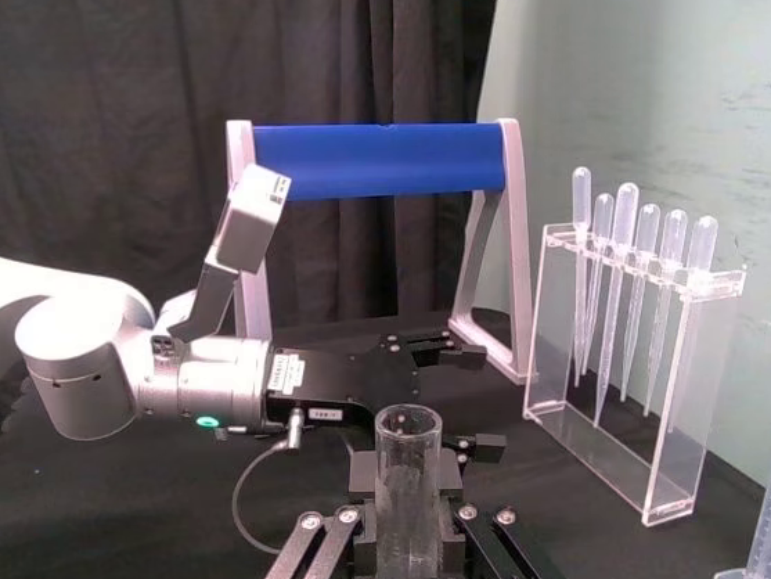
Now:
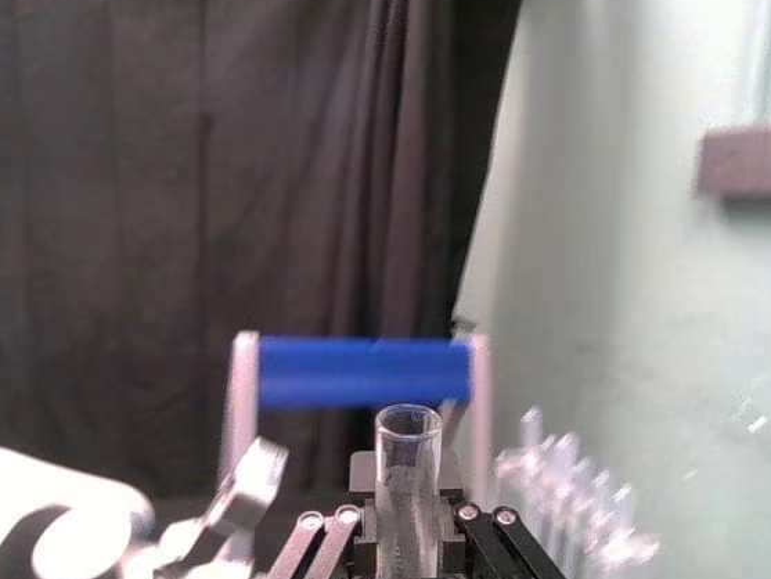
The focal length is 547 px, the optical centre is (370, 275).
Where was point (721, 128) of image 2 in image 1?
out of view
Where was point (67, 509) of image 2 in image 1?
[49, 297]
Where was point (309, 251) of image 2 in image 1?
[307, 88]
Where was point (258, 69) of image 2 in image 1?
out of view
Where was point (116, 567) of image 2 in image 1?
[112, 348]
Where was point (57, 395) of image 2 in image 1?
hidden
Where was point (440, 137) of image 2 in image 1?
out of view
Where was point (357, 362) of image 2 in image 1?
[371, 146]
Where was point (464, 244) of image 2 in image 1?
[478, 63]
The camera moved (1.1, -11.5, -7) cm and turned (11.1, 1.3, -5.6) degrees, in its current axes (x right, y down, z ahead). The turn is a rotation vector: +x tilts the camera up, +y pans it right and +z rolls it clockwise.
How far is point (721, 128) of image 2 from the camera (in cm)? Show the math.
Match in image 1: out of view, so can't triangulate
Depth ~ 77.0 cm
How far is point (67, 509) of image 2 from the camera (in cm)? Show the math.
Match in image 1: (49, 297)
Lens distortion: small
Without the rotation = (49, 297) rotated by (-11.1, -1.3, 5.6) degrees = (19, 373)
Disparity in y = 373 - 509 = -136 px
Pixels from centre = 373 - 275 = 98 px
Depth = (focal length * move down - pixels from centre * move ahead) / disparity = (547 * (-11.5) - 98 * (-7)) / (-136) = (-6290.5 - (-686)) / (-136) = -5604.5 / (-136) = 41.2 cm
